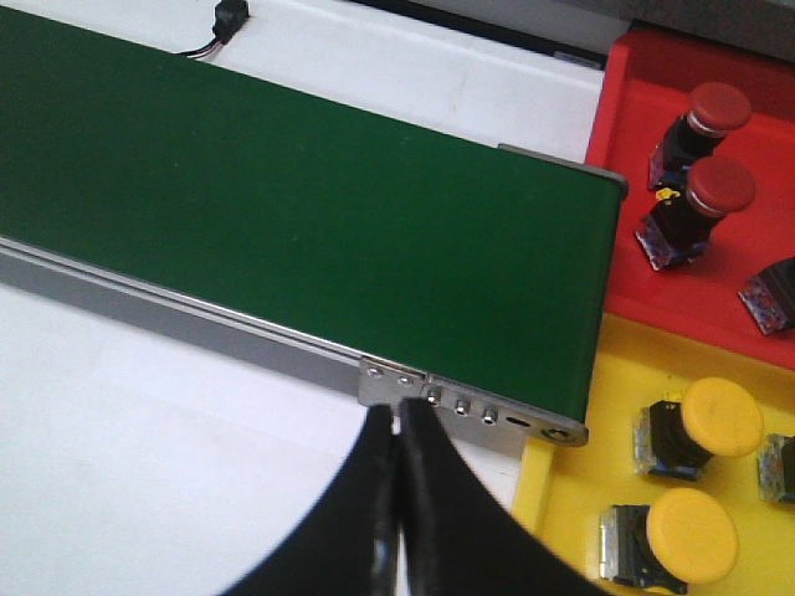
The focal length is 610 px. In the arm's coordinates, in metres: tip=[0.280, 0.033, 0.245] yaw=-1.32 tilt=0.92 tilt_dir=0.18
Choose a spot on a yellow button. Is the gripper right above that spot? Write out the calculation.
Yellow button: pixel (691, 533)
Spot straight below the gripper: (370, 586)
Offset right in the image: about 0.132 m
Offset up in the image: about 0.012 m
Image right, in the arm's axes = (cos(yaw), sin(yaw)) = (cos(-1.32), sin(-1.32)) = (0.248, -0.969)
Image up, in the arm's axes = (-sin(yaw), cos(yaw)) = (0.969, 0.248)
Move = offset right * image right + offset up * image up = 0.132 * (0.248, -0.969) + 0.012 * (0.969, 0.248) = (0.044, -0.125) m
Goal = tip + move = (0.280, 0.033) + (0.044, -0.125) = (0.324, -0.092) m
Length of the move = sqrt(0.044^2 + (-0.125)^2) = 0.133 m
Lined up (within 0.02 m)? 0.133 >= 0.02, so no
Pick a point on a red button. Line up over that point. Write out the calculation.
Red button: pixel (718, 104)
Spot straight below the gripper: (370, 586)
Offset right in the image: about 0.209 m
Offset up in the image: about 0.254 m
Image right, in the arm's axes = (cos(yaw), sin(yaw)) = (cos(-1.32), sin(-1.32)) = (0.248, -0.969)
Image up, in the arm's axes = (-sin(yaw), cos(yaw)) = (0.969, 0.248)
Move = offset right * image right + offset up * image up = 0.209 * (0.248, -0.969) + 0.254 * (0.969, 0.248) = (0.298, -0.140) m
Goal = tip + move = (0.280, 0.033) + (0.298, -0.140) = (0.578, -0.107) m
Length of the move = sqrt(0.298^2 + (-0.140)^2) = 0.329 m
Lined up to begin with (within 0.02 m)? 0.329 >= 0.02, so no
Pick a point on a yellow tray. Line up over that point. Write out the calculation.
Yellow tray: pixel (567, 484)
Spot straight below the gripper: (370, 586)
Offset right in the image: about 0.108 m
Offset up in the image: about 0.049 m
Image right, in the arm's axes = (cos(yaw), sin(yaw)) = (cos(-1.32), sin(-1.32)) = (0.248, -0.969)
Image up, in the arm's axes = (-sin(yaw), cos(yaw)) = (0.969, 0.248)
Move = offset right * image right + offset up * image up = 0.108 * (0.248, -0.969) + 0.049 * (0.969, 0.248) = (0.074, -0.092) m
Goal = tip + move = (0.280, 0.033) + (0.074, -0.092) = (0.354, -0.059) m
Length of the move = sqrt(0.074^2 + (-0.092)^2) = 0.118 m
Lined up to begin with (within 0.02 m)? 0.118 >= 0.02, so no
